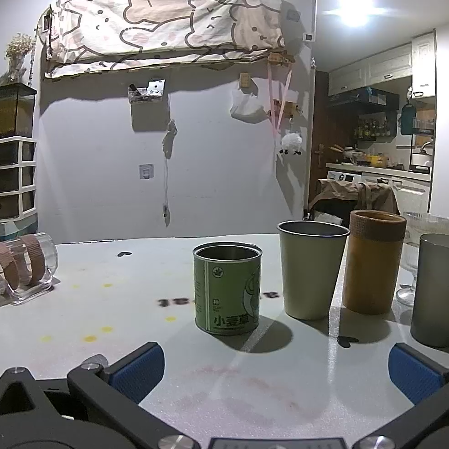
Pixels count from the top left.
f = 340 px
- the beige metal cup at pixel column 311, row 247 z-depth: 36.8 cm
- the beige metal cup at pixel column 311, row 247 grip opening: 6.6 cm
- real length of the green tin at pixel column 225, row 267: 10.7 cm
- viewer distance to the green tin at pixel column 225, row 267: 33.8 cm
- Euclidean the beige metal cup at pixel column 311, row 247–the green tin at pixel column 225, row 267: 9.6 cm
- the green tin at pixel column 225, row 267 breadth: 7.0 cm
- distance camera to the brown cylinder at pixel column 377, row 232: 39.5 cm
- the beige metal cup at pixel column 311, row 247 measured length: 12.6 cm
